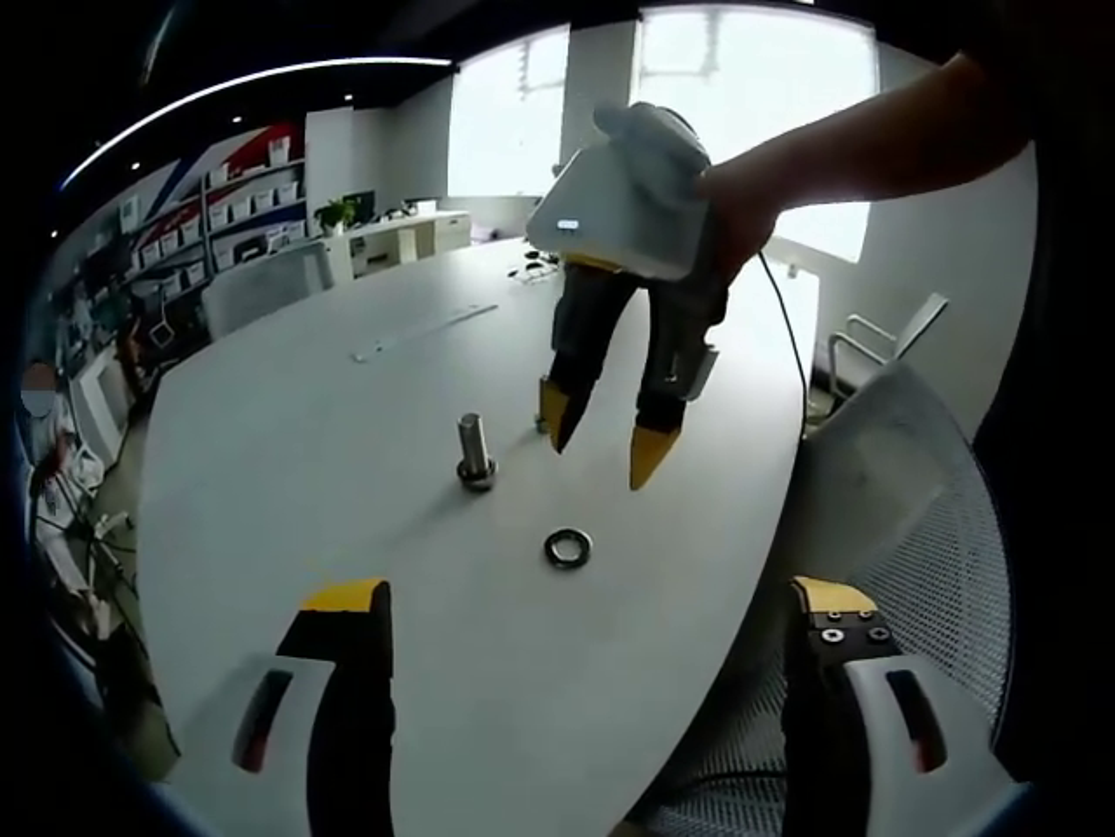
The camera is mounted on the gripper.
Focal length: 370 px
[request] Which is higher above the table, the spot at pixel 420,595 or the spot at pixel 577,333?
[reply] the spot at pixel 577,333
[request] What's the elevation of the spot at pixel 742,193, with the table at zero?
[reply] approximately 0.246 metres
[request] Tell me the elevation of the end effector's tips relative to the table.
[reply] approximately 0.120 metres
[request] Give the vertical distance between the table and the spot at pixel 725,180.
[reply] approximately 0.251 metres
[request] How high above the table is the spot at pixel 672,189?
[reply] approximately 0.239 metres
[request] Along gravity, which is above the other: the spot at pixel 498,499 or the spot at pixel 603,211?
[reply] the spot at pixel 603,211
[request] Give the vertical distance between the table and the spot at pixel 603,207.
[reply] approximately 0.228 metres
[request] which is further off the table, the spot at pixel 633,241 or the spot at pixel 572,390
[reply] the spot at pixel 633,241
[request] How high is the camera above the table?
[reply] approximately 0.236 metres
